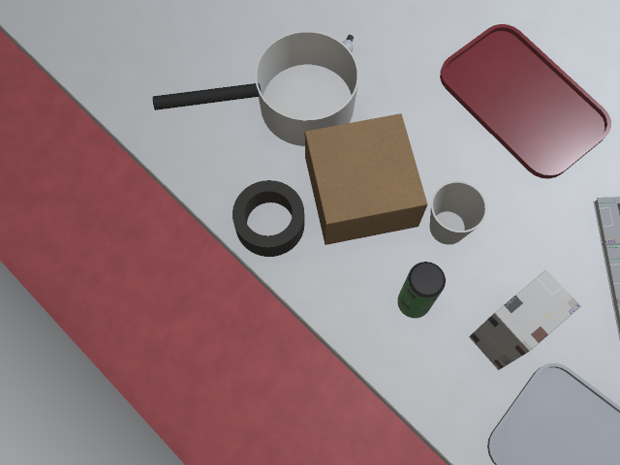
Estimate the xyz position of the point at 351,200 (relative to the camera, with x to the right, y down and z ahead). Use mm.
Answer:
(63, -49, 1057)

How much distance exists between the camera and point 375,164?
107.8cm

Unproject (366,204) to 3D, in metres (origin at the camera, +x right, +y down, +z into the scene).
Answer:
(0.086, -0.042, 1.055)

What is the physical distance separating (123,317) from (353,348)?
85.0 cm

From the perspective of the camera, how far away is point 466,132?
3.958 feet

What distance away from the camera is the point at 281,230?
3.755 ft

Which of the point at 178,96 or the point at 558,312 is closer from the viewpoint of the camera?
the point at 558,312

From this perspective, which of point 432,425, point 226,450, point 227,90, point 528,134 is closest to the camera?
point 432,425

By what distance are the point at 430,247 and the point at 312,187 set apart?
21.8 centimetres

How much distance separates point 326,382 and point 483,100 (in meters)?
0.798

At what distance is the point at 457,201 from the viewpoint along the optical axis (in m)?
1.118

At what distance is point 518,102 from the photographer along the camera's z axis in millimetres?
1223

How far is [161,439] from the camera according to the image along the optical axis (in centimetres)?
162.8

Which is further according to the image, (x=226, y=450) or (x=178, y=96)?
(x=226, y=450)

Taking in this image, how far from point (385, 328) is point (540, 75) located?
1.785 ft

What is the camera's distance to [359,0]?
1.301 meters

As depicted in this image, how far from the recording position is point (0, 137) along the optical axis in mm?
1912
